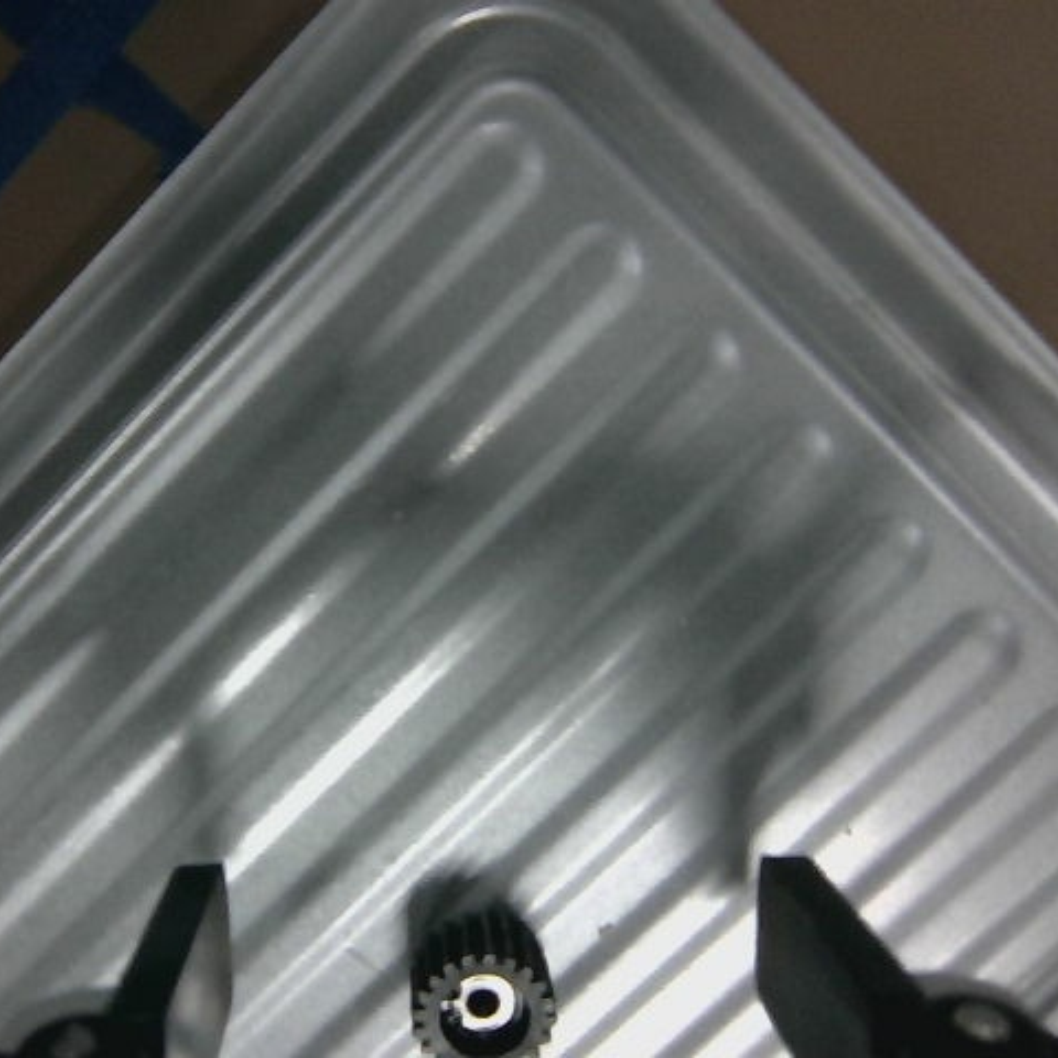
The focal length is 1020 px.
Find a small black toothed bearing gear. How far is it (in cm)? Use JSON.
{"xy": [483, 992], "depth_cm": 15.3}
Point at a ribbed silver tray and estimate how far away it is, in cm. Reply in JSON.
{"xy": [527, 494], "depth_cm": 15.2}
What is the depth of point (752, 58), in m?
0.143
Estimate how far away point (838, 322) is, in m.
0.148
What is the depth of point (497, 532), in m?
0.153
